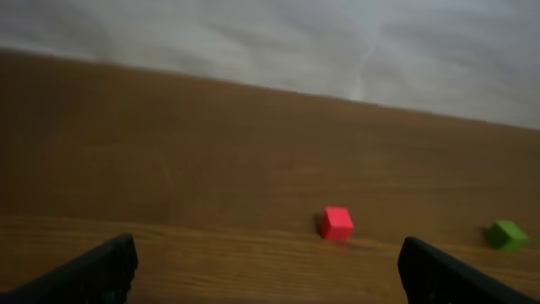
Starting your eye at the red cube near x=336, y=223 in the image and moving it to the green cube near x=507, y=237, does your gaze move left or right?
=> right
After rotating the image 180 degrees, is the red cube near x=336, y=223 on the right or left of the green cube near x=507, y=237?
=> right
